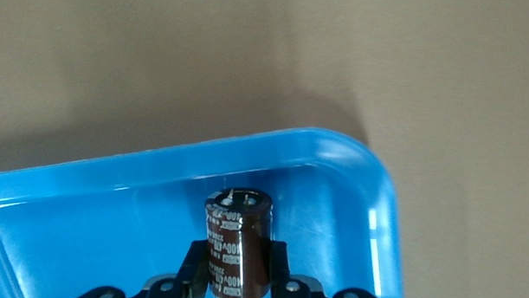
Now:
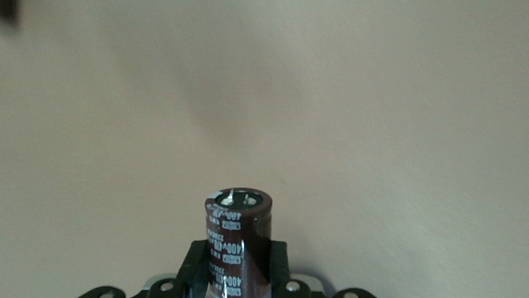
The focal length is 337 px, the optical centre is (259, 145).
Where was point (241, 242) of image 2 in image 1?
moved
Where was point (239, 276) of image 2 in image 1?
moved
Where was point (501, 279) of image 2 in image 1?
out of view
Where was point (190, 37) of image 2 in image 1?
out of view
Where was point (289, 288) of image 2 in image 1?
on the gripper
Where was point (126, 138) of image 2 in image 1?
out of view
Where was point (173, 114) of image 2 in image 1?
out of view
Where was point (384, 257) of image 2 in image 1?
[470, 97]
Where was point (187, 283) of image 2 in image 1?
on the gripper
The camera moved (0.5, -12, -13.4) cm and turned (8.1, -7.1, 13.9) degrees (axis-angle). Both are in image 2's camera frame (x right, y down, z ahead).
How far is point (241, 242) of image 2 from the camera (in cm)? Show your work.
In image 1: it moved, so can't triangulate
Estimated depth ~ 13.5 cm
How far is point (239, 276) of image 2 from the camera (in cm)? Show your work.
In image 1: it moved, so can't triangulate
Estimated depth ~ 13.9 cm
